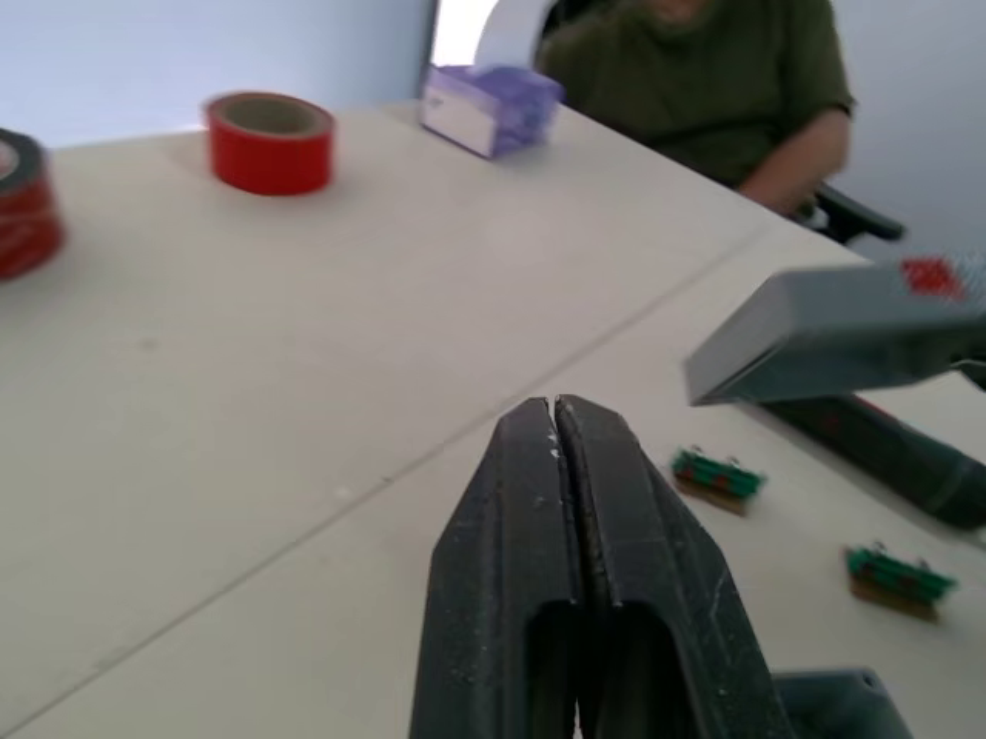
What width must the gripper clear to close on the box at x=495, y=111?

My estimate is 9.9 cm.

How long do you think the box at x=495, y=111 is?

It's 15.2 cm long.

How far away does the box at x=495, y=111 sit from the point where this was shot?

Around 61.4 cm.

